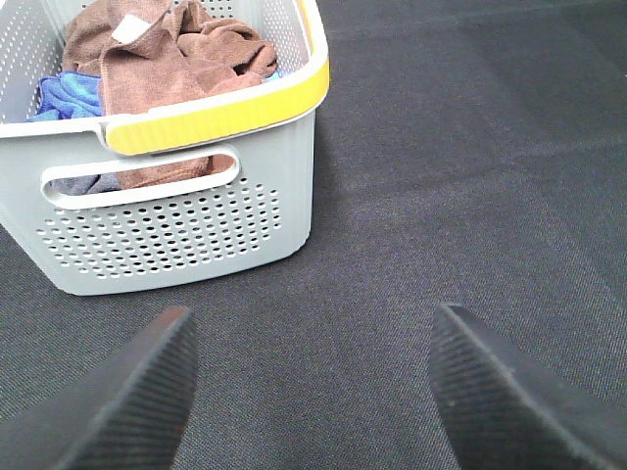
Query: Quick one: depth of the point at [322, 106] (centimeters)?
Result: Its depth is about 58.2 centimeters.
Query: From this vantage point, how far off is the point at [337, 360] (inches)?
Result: I'd say 14.7 inches.
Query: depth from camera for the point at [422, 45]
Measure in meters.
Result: 0.667 meters.
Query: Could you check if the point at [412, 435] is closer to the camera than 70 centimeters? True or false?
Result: True
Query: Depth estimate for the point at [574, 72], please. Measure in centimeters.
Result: 61.7 centimeters or so.
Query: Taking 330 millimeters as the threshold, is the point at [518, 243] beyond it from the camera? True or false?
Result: True
